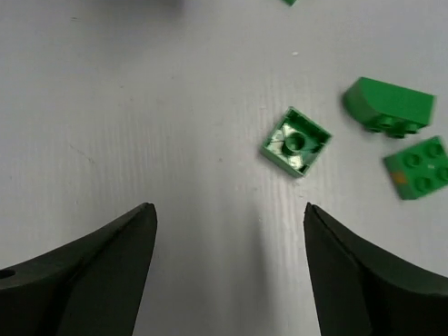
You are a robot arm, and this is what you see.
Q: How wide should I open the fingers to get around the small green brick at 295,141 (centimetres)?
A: Maybe 3 cm.
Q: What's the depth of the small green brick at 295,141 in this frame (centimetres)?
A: 22 cm or so.
